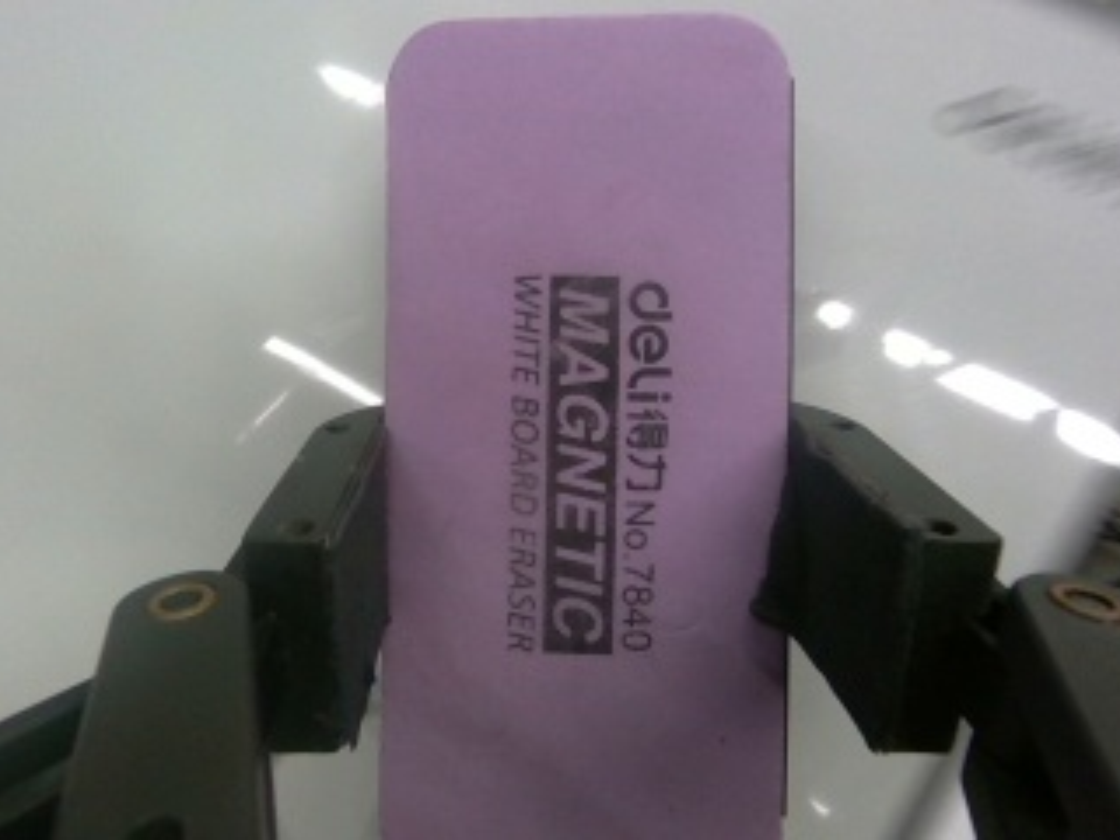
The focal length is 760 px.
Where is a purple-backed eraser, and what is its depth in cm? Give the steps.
Location: (554, 414)
Endpoints: (390, 426), (782, 431)
Size in pixels = sqrt((782 - 390)^2 + (431 - 426)^2) = 392 px
Real size: about 4.5 cm
Distance = focal length * real size / size in pixels = 760 * 4.5 / 392 = 8.7 cm
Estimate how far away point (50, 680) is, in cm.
14.5
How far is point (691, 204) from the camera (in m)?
0.085
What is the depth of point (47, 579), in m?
0.148
